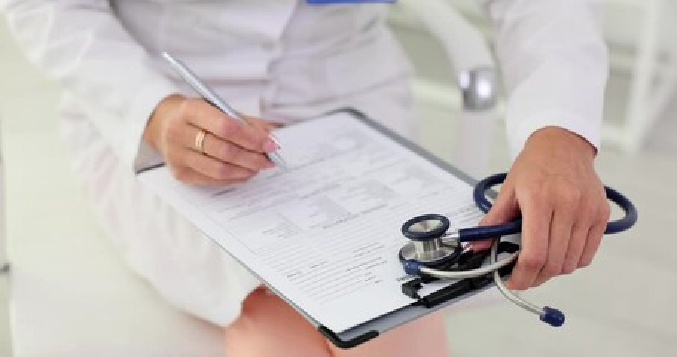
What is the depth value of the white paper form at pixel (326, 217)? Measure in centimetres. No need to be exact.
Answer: Roughly 132 centimetres from the viewpoint.
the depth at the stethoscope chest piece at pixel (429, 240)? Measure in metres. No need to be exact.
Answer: Maybe 1.21 metres.
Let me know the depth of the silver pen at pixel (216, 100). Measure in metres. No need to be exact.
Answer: Around 1.34 metres.
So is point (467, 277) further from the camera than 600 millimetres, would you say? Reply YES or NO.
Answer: YES
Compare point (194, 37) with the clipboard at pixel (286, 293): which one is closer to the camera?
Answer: I'd say the clipboard at pixel (286, 293).
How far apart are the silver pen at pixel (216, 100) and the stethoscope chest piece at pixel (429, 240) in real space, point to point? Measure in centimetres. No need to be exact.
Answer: ~24 centimetres
